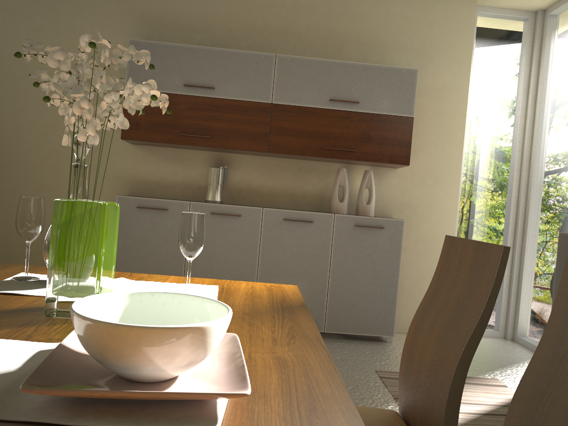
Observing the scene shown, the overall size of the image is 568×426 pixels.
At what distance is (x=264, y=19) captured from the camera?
423 centimetres

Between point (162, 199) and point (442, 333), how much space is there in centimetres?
297

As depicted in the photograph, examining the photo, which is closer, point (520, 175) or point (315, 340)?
point (315, 340)

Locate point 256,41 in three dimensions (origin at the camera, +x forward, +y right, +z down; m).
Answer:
(4.24, -0.24, -1.48)

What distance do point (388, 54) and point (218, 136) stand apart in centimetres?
167

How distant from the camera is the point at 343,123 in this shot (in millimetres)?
3953

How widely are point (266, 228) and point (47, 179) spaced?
1.92 meters

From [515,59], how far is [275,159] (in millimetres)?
2385

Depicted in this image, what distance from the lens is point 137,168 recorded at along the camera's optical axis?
4204 mm

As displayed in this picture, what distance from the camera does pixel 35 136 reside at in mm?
4148

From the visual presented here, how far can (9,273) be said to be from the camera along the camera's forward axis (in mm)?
1482

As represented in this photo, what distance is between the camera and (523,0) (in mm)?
4269

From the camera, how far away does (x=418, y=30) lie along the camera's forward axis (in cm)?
431

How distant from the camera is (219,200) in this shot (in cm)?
403

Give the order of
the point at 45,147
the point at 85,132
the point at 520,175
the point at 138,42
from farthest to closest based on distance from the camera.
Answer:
the point at 520,175 → the point at 45,147 → the point at 138,42 → the point at 85,132

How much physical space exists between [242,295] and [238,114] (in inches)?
105

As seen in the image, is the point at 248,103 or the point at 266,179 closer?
the point at 248,103

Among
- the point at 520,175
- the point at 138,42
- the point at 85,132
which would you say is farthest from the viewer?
the point at 520,175

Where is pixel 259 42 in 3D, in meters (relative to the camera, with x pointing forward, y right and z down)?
(4.24, -0.21, -1.47)

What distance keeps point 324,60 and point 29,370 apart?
3.60m

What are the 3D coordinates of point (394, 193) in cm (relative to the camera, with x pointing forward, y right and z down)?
(434, 97, -17)

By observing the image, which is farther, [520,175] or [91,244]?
[520,175]

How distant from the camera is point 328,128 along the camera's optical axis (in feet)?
12.9
